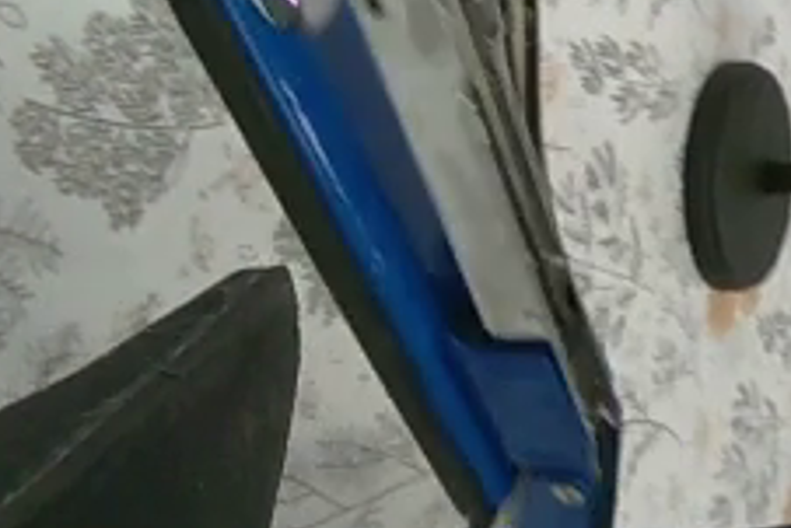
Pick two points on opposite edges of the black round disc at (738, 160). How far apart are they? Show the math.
Actual size: about 11.1 cm
Edge pixels: (738, 61), (738, 288)
Apparent size = 288 - 61 = 227 px
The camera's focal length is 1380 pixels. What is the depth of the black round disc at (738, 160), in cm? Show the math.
Depth = focal length * actual size / apparent size = 1380 * 11.1 / 227 = 67.5 cm
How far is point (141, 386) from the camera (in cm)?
10.7
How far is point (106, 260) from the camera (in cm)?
33.4
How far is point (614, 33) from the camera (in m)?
0.575
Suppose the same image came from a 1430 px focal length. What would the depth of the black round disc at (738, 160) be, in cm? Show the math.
Depth = focal length * actual size / apparent size = 1430 * 11.1 / 227 = 69.9 cm
